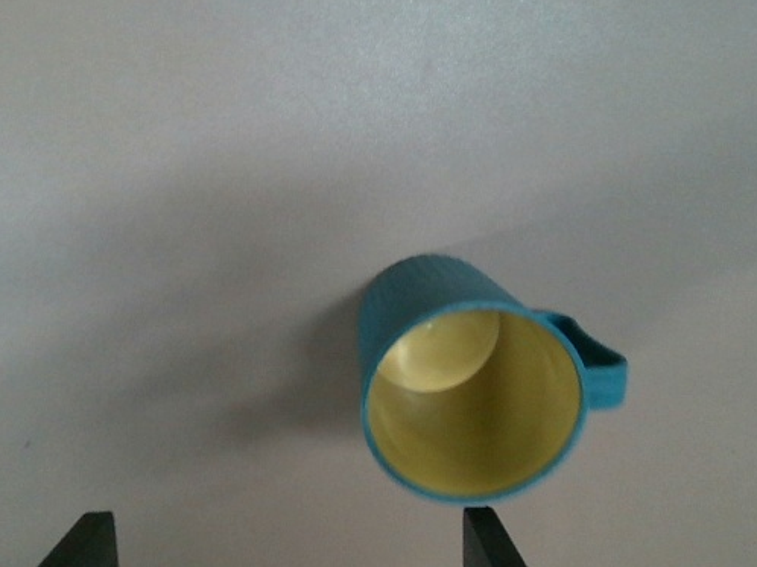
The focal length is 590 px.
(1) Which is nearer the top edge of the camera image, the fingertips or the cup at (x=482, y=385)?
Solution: the cup at (x=482, y=385)
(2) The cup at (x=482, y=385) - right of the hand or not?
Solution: yep
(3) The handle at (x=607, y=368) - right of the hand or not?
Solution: yep
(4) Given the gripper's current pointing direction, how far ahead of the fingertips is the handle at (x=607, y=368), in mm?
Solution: ~101 mm
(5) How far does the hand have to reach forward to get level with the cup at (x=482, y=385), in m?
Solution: ~0.142 m
